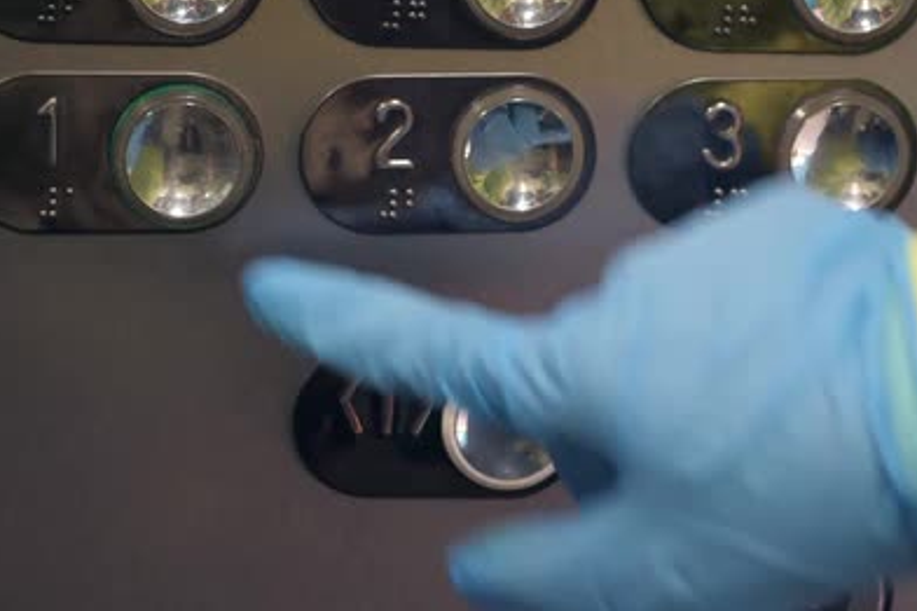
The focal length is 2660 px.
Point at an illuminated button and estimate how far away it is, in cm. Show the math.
Pixel: (185, 155)
Endpoints: (120, 120), (249, 190)
Size in the image = √((249 - 120)² + (190 - 120)²) = 147 px
Physical size ≈ 3.0 cm
Depth = focal length · physical size / size in the image = 2660 · 3.0 / 147 = 54.3 cm
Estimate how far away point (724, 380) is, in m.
0.381
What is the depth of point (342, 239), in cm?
55.6
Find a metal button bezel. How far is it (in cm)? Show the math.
Pixel: (209, 106)
Endpoints: (113, 129), (258, 167)
Size in the image = √((258 - 113)² + (167 - 129)²) = 150 px
Physical size ≈ 3.1 cm
Depth = focal length · physical size / size in the image = 2660 · 3.1 / 150 = 55.0 cm
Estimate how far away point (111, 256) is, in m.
0.550
